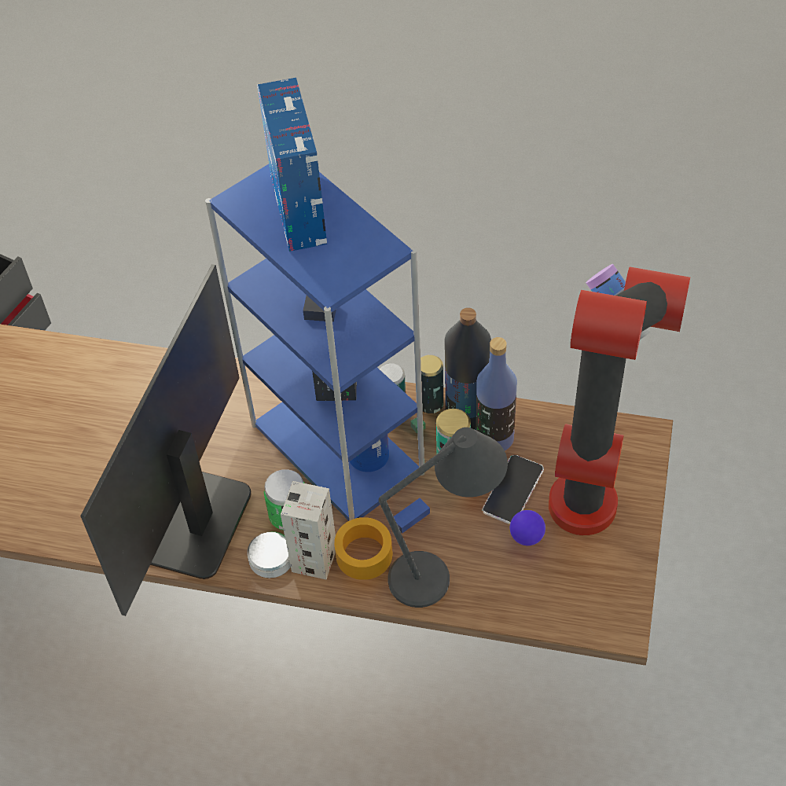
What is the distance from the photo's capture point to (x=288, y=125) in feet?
6.985

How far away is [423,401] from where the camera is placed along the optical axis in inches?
110.96

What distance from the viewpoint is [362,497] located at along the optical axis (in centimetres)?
272.2

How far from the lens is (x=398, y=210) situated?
13.796 feet

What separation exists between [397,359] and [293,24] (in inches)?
57.64

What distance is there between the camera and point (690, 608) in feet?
11.138

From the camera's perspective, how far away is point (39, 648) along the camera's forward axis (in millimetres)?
3398

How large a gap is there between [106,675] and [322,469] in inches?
37.51

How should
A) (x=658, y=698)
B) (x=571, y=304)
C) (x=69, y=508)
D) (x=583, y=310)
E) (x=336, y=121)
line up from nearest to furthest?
(x=583, y=310)
(x=69, y=508)
(x=658, y=698)
(x=571, y=304)
(x=336, y=121)

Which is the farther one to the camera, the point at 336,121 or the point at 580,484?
the point at 336,121

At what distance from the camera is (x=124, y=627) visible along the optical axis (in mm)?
3422

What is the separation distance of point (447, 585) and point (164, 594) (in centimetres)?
110.1

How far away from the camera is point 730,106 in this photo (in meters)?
4.414

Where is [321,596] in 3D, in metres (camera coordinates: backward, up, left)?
(-2.616, -0.377, 0.132)

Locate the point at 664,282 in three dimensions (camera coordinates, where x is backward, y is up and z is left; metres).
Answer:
(-2.443, 0.191, -0.470)

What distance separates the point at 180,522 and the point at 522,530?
655 millimetres

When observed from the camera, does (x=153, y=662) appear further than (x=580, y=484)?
Yes
